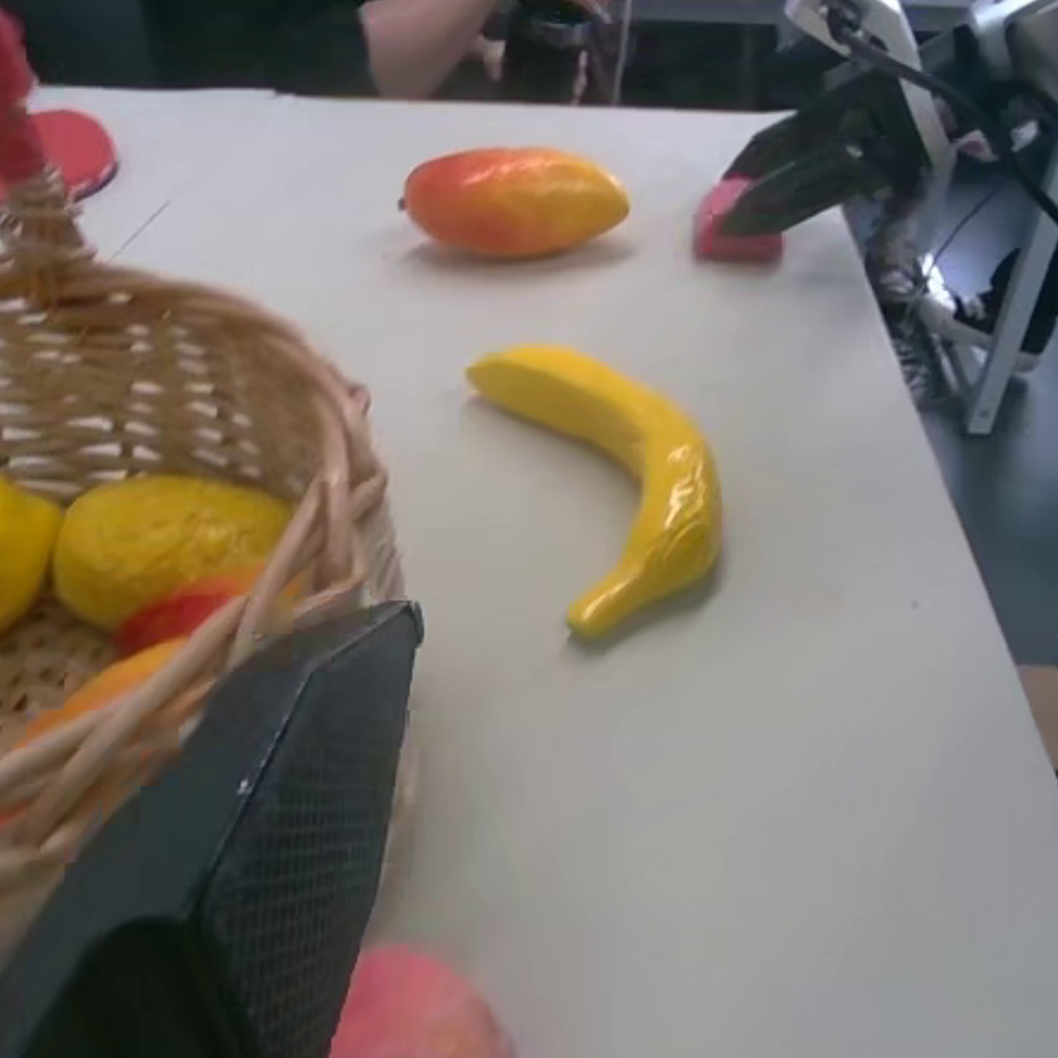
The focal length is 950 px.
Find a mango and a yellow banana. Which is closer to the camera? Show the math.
Mango: at (489, 201), depth ≈ 48.1 cm
Yellow banana: at (558, 389), depth ≈ 37.3 cm
Depths: 37.3 < 48.1
Closer: yellow banana
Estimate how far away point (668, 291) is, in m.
0.507
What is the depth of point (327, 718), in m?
0.075
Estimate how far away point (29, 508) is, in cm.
27.0
